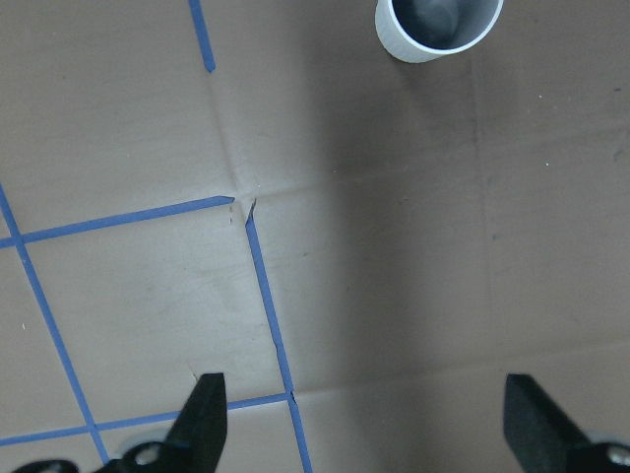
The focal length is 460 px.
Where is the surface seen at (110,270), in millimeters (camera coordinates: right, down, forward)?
(-221, 36, 478)

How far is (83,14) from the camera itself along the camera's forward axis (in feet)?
1.329

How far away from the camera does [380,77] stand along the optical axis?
16.69 inches

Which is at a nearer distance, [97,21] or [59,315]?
[97,21]

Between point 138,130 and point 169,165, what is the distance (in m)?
0.042

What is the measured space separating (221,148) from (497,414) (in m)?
0.429

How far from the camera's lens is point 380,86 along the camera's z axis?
426 millimetres

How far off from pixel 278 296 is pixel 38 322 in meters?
0.262

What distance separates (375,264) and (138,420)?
0.331 metres

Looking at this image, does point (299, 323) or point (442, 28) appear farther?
point (299, 323)

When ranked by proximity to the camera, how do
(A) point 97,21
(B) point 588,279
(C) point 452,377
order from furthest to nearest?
(C) point 452,377 → (B) point 588,279 → (A) point 97,21

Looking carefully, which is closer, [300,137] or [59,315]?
[300,137]

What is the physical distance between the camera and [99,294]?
486 millimetres

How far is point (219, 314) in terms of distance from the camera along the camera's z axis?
0.495m

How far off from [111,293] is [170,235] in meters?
0.094

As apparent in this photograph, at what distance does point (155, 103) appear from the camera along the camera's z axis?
0.429 metres

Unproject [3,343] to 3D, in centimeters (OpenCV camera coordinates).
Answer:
(-35.2, 11.8, 50.3)

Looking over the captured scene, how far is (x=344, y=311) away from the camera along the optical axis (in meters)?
0.494

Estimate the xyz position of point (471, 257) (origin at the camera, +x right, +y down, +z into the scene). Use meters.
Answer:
(0.153, 0.022, 0.476)

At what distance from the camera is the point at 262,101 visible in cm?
42.9

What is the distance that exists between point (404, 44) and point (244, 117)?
16.3 cm

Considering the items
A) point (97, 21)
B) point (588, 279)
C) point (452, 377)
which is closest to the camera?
point (97, 21)

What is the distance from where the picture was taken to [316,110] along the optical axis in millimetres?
432
